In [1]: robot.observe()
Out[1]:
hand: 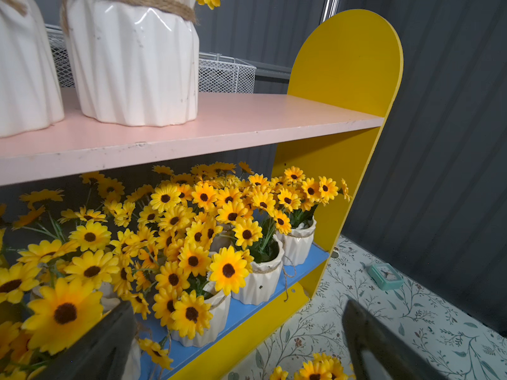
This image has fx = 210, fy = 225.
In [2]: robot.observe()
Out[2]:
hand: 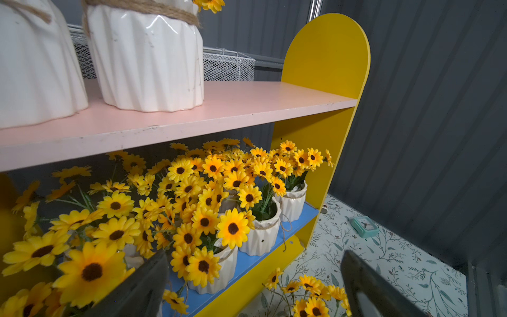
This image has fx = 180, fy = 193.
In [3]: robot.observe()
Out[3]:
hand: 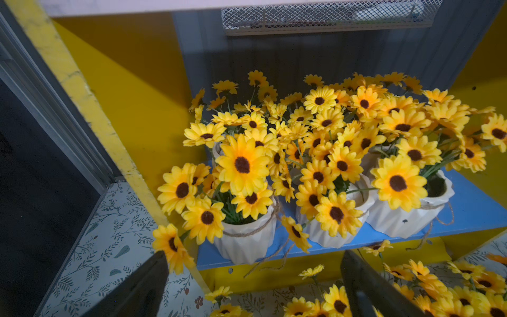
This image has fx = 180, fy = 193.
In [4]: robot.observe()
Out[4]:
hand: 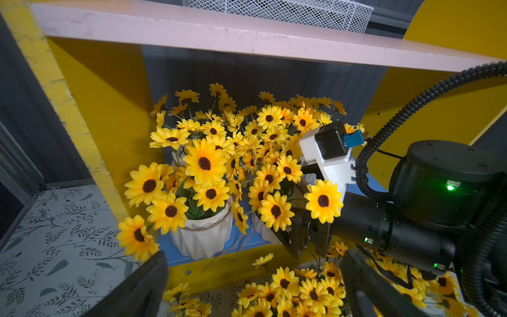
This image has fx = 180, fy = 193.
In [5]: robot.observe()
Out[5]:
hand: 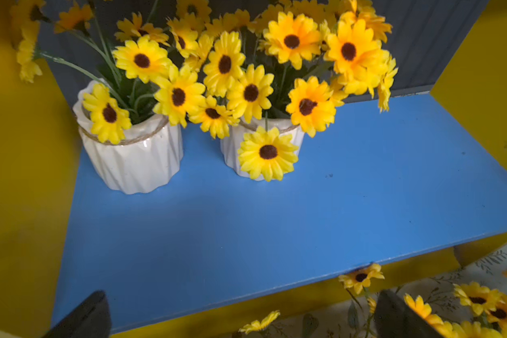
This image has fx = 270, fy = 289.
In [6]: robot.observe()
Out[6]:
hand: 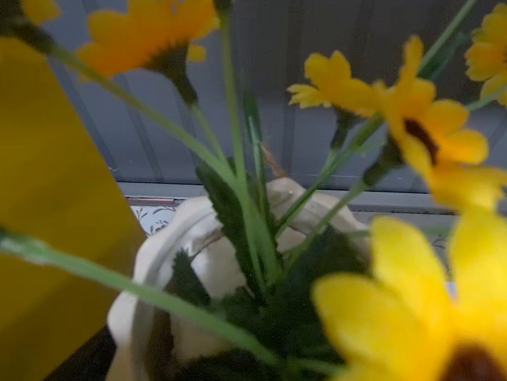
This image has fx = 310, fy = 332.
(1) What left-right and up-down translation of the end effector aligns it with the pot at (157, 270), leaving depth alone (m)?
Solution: Correction is 0.035 metres to the left and 0.018 metres up.
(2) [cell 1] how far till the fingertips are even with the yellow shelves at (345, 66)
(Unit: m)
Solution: Roughly 0.345 metres ahead of the tips.
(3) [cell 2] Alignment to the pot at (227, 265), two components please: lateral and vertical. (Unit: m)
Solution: Translate 0.039 metres to the left and 0.162 metres down.
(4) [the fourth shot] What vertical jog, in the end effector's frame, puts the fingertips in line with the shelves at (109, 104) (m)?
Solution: Looks like 0.058 metres up.
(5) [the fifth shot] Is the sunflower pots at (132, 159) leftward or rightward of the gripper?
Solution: left
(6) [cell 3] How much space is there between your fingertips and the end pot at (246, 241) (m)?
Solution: The end pot at (246, 241) is 0.110 metres away.
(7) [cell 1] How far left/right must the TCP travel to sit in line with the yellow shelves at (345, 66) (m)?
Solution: Around 0.181 metres to the right.
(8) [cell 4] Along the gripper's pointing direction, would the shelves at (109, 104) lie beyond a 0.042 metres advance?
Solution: yep
